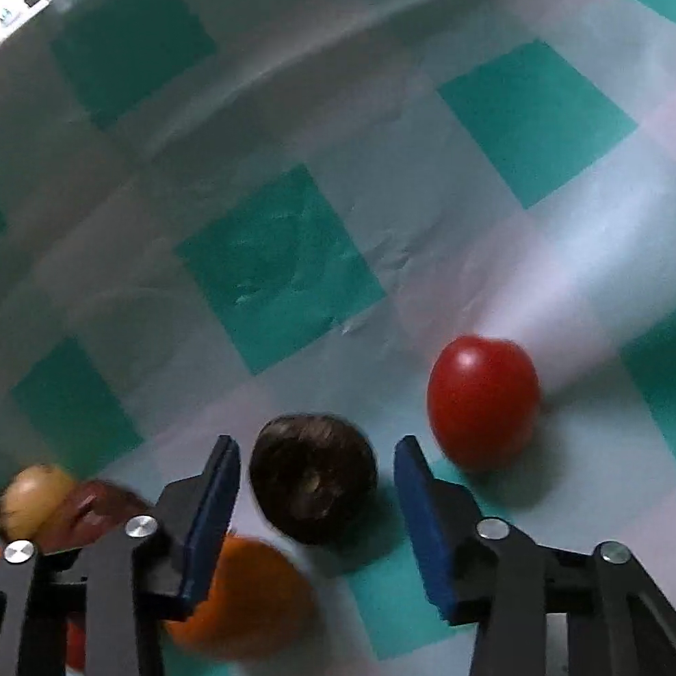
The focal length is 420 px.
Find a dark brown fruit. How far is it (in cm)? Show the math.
Pixel: (312, 487)
Endpoints: (250, 456), (371, 499)
Span in pixels = √((371 − 250)² + (499 − 456)²) = 128 px
True span ≈ 3.9 cm
Depth = focal length × true span ÷ span in pixels = 420 × 3.9 ÷ 128 = 12.8 cm
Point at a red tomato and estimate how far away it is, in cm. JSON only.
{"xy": [482, 400], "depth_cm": 10.3}
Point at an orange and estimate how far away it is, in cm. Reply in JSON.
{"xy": [239, 602], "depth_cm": 9.5}
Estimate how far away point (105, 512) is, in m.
0.115
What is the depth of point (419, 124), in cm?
13.0
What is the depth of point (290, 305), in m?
0.144
